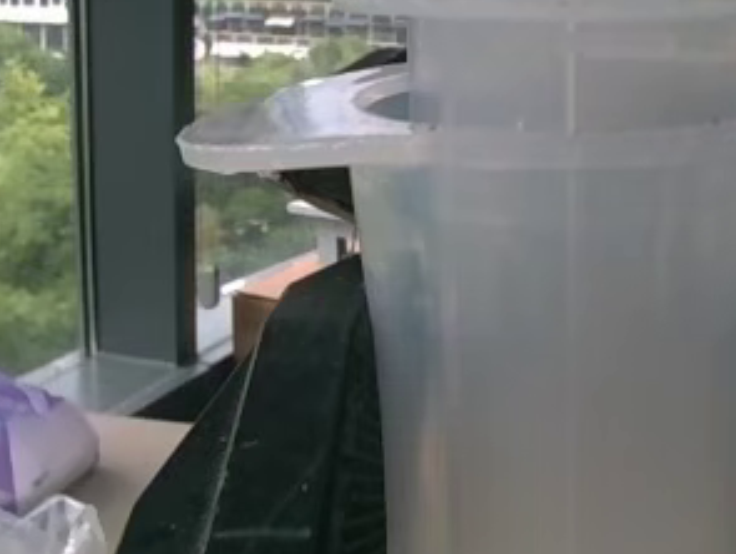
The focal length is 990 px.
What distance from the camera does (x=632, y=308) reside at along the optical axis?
70mm

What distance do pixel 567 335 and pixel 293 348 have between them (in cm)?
2.2

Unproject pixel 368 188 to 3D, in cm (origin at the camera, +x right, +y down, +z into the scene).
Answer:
(0.0, -0.7, 7.7)

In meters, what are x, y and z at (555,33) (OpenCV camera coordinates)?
(0.013, -0.017, 0.066)

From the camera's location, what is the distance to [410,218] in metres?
0.074

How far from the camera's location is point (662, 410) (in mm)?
73

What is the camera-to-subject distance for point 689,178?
0.067 meters

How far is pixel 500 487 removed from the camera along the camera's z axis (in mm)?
77

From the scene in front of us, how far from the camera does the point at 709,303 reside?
0.071 meters

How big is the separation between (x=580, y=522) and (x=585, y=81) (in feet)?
0.114

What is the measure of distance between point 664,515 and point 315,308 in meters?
0.033

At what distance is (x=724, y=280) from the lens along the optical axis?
71 mm

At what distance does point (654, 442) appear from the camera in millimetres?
74

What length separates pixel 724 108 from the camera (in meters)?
0.068

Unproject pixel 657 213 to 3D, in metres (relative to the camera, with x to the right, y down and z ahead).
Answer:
(0.021, -0.005, 0.068)
